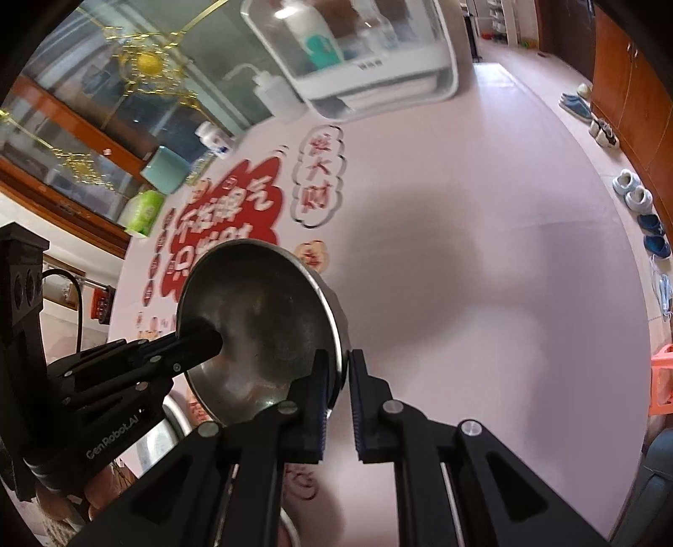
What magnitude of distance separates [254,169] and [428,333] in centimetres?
41.6

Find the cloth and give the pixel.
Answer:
(484, 295)

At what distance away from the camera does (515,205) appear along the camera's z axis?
0.225 meters

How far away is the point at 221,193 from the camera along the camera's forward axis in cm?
45.8

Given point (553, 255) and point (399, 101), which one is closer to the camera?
point (553, 255)

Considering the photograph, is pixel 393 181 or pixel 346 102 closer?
pixel 393 181

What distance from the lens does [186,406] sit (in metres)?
0.327

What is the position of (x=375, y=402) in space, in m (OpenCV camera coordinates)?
(0.013, 0.039, 0.083)

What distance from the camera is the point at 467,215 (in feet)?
0.807

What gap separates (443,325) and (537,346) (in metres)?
0.098

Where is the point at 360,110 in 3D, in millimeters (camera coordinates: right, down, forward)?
(38, -296, 350)

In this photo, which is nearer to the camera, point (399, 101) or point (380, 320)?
point (380, 320)

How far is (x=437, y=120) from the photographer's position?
30.1cm

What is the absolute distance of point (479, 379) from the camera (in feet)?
0.646

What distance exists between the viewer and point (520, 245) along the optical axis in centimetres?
21.2

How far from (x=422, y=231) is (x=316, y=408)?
23.3 centimetres

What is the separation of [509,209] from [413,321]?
0.167m

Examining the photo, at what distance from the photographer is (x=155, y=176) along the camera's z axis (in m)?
0.518
